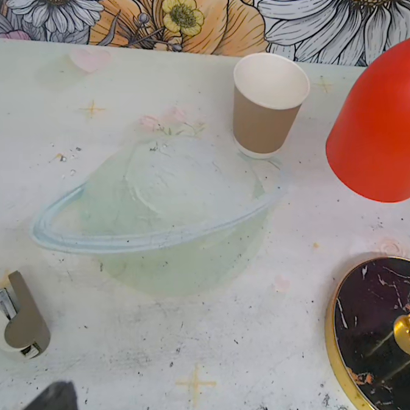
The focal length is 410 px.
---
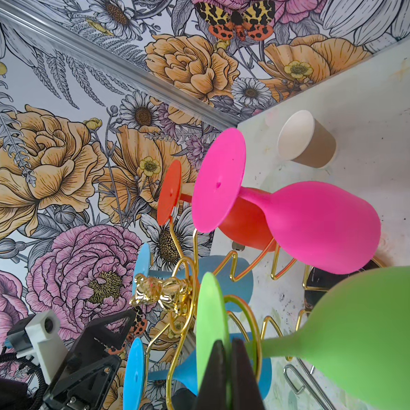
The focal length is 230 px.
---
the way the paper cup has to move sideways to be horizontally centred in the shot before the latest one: left.
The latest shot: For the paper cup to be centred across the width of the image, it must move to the left.
